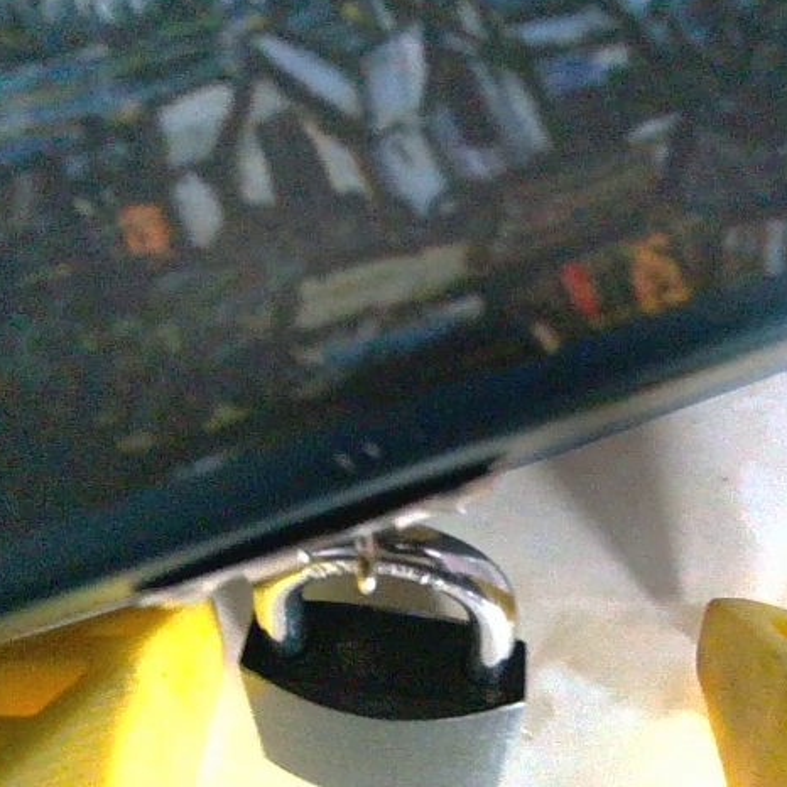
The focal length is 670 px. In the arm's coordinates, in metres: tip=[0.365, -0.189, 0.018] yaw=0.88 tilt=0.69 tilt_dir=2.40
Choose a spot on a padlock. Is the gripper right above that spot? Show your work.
Padlock: at (370, 694)
Going straight down, the gripper lands at: (460, 629)
Offset right in the picture: about -0.011 m
Offset up in the picture: about -0.005 m
Picture right, in the arm's axes = (cos(yaw), sin(yaw)) = (cos(0.88), sin(0.88)) = (0.637, 0.771)
Picture up, in the arm's axes = (-sin(yaw), cos(yaw)) = (-0.771, 0.637)
Move = offset right * picture right + offset up * picture up = -0.011 * (0.637, 0.771) + (-0.005) * (-0.771, 0.637) = (-0.003, -0.012) m
Goal = tip + move = (0.365, -0.189) + (-0.003, -0.012) = (0.362, -0.201) m
Distance to move = sqrt((-0.003)^2 + (-0.012)^2) = 0.012 m
Lined up (within 0.02 m)? 0.012 < 0.02, so yes
